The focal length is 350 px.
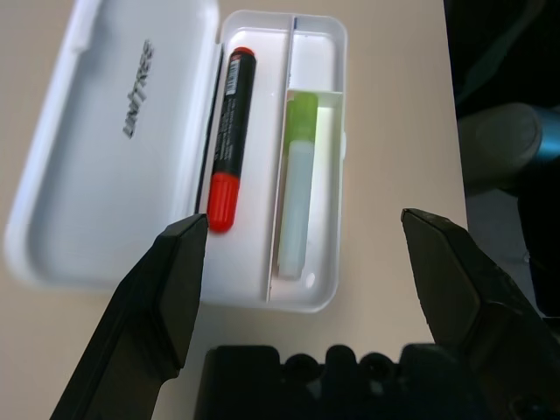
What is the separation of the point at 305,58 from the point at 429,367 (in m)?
0.24

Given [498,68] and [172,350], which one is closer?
[172,350]

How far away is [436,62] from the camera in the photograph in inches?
10.33

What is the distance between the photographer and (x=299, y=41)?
257mm

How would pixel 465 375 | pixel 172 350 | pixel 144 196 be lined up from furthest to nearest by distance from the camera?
pixel 144 196 → pixel 172 350 → pixel 465 375

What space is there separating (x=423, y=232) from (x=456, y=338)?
1.31 inches

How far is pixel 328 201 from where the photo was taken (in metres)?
0.22

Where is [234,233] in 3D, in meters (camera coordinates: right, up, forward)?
(-0.028, -0.014, 0.213)

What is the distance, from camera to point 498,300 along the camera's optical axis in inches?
2.97

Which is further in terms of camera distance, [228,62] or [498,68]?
[498,68]

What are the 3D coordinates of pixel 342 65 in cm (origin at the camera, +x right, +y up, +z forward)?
(4.6, 10.6, 25.1)

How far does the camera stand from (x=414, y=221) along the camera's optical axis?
0.11 meters

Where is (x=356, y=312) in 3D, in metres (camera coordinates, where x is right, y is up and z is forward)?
(0.045, -0.060, 0.203)

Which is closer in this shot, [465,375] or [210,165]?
[465,375]

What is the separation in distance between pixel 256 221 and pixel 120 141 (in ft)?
0.30

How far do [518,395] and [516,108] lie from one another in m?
0.38

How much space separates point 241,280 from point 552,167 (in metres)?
0.34

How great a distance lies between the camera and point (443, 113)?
0.25 metres

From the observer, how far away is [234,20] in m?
0.25

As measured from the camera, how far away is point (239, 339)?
0.20 m

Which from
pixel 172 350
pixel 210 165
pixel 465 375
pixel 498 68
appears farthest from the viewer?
pixel 498 68

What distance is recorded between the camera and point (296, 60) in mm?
252

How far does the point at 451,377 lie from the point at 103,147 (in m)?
0.15
